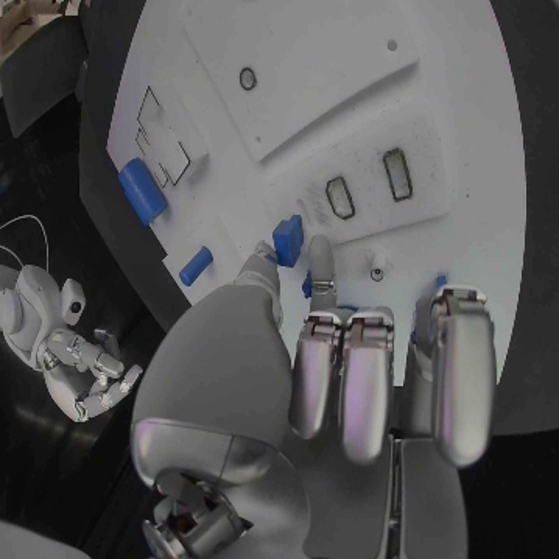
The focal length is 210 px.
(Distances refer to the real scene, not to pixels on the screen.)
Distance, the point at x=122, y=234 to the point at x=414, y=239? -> 47.0 cm
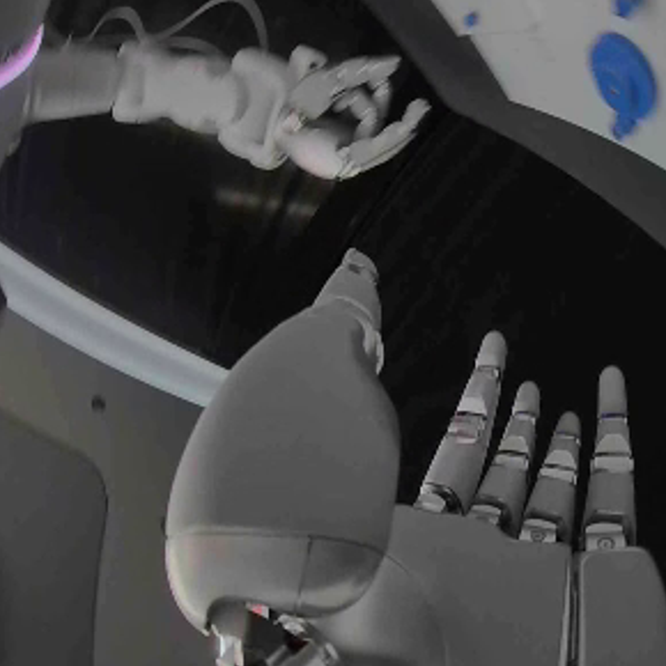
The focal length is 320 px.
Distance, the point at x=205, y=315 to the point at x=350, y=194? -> 89.1 cm
